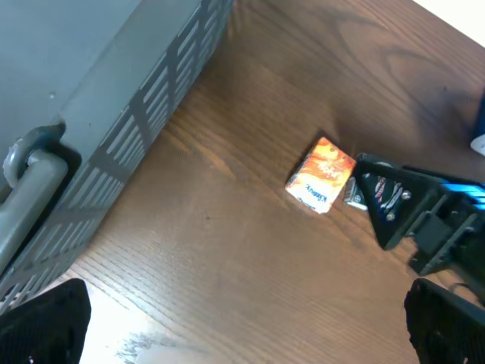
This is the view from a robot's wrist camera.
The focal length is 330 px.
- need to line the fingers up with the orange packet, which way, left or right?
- Right, judging by the image.
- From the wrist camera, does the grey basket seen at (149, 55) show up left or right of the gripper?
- From what I can see, left.
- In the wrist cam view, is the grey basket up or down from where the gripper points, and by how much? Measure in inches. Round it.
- About 2in up.
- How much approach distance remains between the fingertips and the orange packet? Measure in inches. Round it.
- The orange packet: 10in.
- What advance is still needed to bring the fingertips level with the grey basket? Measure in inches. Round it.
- Still 5in.
